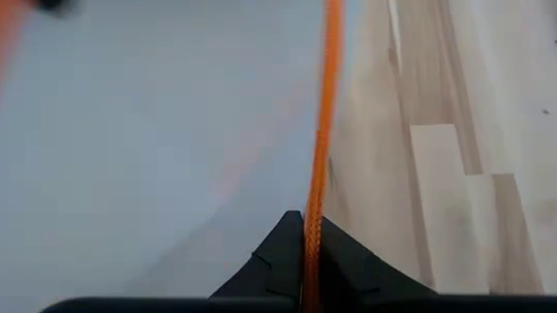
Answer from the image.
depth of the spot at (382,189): 311 mm
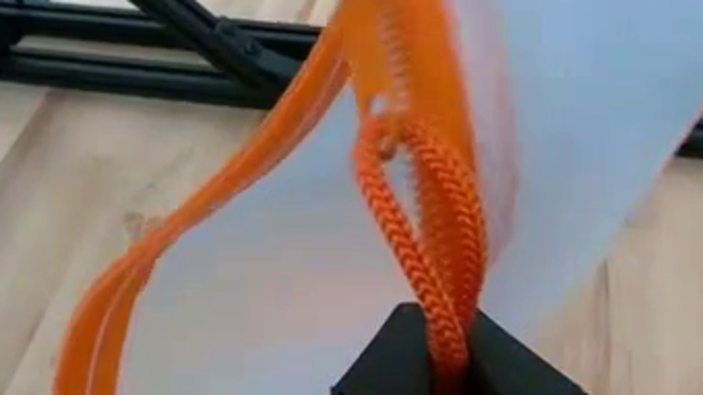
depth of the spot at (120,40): 528 mm
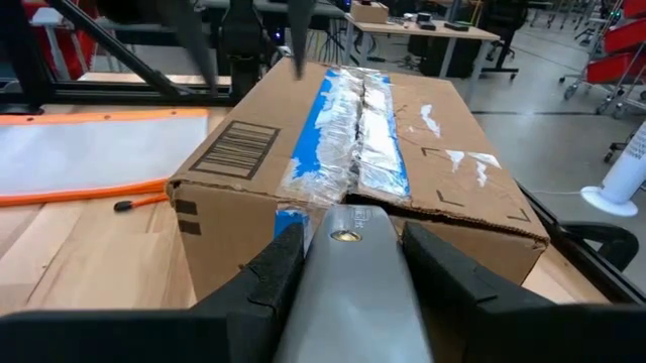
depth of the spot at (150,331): 36 mm
